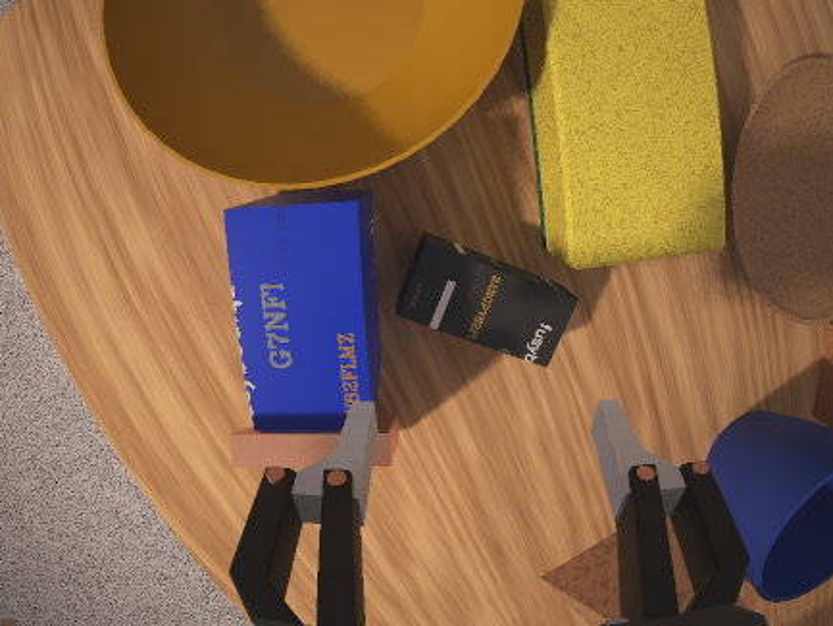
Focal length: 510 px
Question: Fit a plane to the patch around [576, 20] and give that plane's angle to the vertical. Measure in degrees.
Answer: 90

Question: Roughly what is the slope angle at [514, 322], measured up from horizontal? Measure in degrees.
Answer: 0

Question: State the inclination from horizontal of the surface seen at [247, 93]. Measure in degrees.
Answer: 35

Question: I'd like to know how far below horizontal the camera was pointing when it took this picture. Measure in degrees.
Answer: 73

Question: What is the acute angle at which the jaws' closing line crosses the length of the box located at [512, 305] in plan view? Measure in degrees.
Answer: 22

